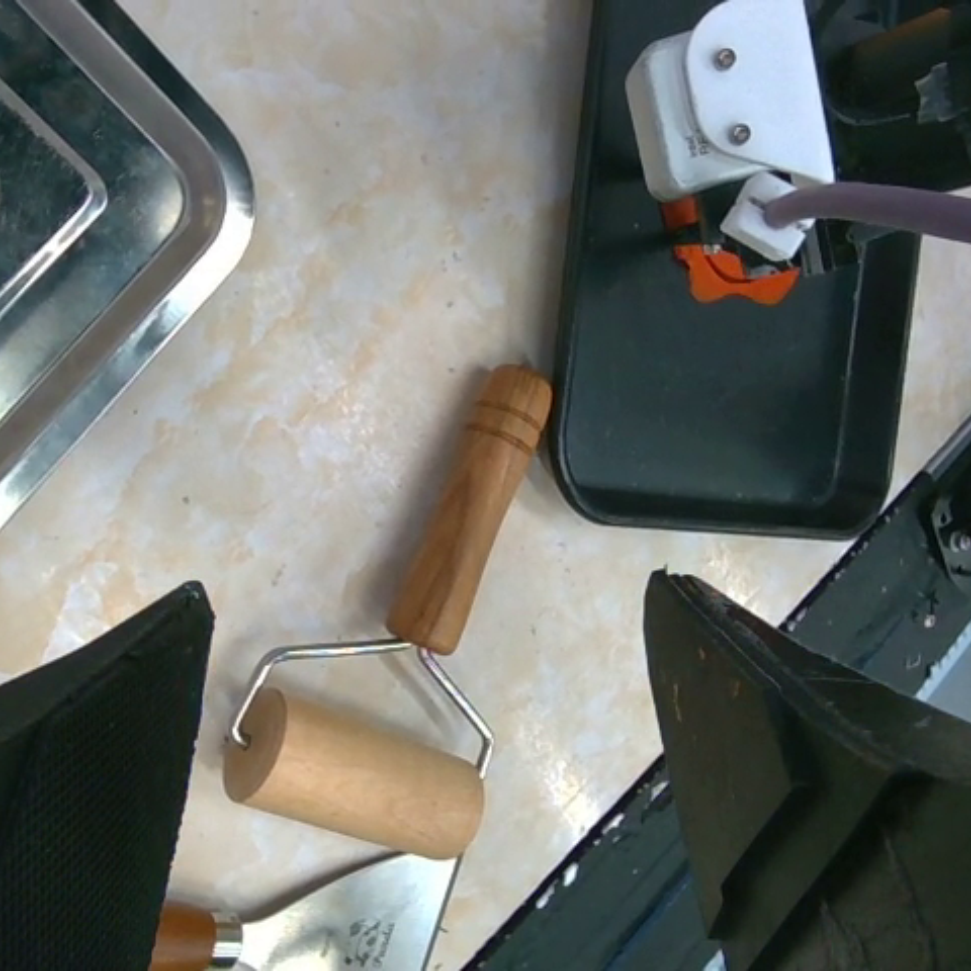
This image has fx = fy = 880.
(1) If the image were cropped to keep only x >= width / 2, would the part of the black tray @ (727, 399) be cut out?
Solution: no
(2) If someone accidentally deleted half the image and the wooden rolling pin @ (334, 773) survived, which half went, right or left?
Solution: right
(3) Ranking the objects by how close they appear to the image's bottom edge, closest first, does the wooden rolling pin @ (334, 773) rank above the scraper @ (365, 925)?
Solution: no
